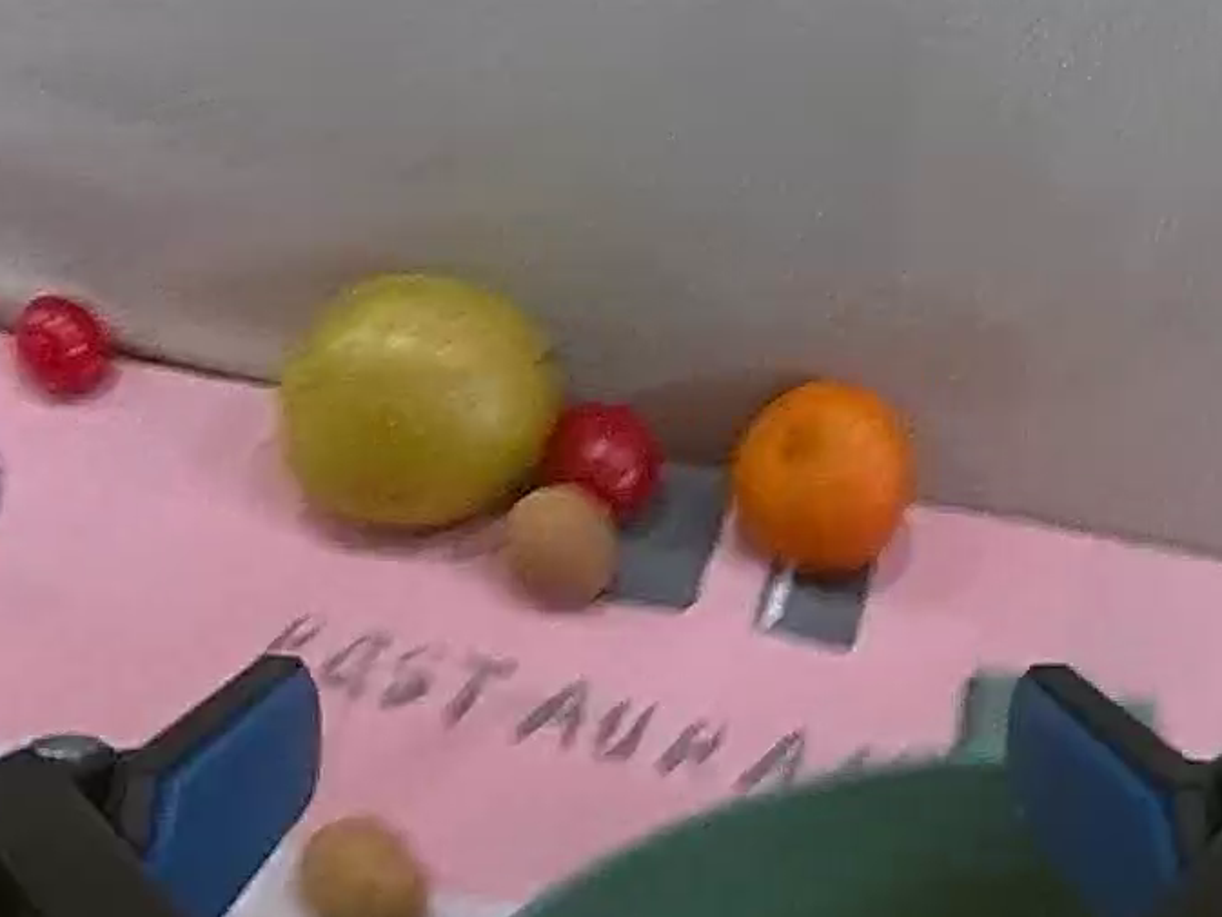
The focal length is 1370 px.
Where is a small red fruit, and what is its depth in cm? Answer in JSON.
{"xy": [601, 443], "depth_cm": 34.2}
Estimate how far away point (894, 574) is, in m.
0.34
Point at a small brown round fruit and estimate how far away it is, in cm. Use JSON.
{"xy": [360, 879], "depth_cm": 25.1}
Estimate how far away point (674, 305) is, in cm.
34.6
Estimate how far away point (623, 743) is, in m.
0.30
